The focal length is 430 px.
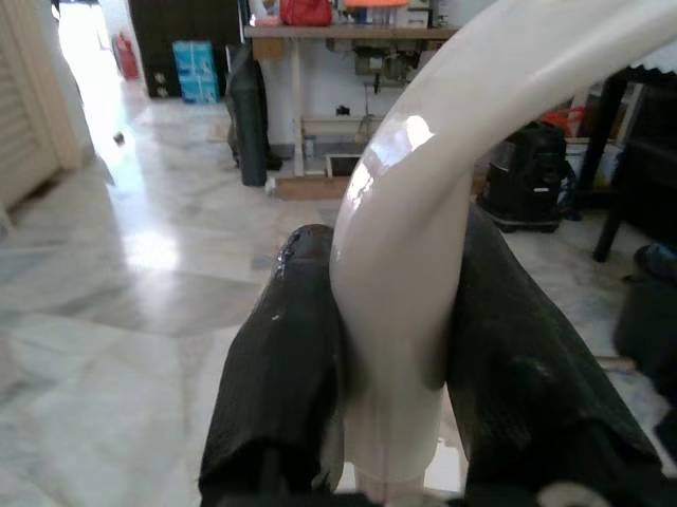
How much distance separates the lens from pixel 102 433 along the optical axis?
0.925 meters

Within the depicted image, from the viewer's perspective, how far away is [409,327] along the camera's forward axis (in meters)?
0.066

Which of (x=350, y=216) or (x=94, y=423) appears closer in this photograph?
(x=350, y=216)

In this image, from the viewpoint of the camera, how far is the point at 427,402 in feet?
0.271

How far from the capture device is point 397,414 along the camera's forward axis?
79mm

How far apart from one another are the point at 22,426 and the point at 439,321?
1189 millimetres

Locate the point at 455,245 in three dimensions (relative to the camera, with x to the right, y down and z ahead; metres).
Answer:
(0.017, 0.000, 0.062)

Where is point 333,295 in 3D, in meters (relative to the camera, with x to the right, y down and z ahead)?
(-0.001, 0.008, 0.070)

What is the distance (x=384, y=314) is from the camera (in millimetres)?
65

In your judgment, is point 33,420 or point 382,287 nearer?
point 382,287

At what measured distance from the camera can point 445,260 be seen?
0.200 feet

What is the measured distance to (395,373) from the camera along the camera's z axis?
72 millimetres

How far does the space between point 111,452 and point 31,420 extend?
219 millimetres

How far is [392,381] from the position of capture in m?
0.073

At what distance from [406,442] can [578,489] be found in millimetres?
32

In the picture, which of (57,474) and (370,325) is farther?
(57,474)

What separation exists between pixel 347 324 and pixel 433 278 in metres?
0.017

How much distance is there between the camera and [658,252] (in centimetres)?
107.0

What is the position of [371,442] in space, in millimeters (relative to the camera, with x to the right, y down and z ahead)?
(7, 39, 85)
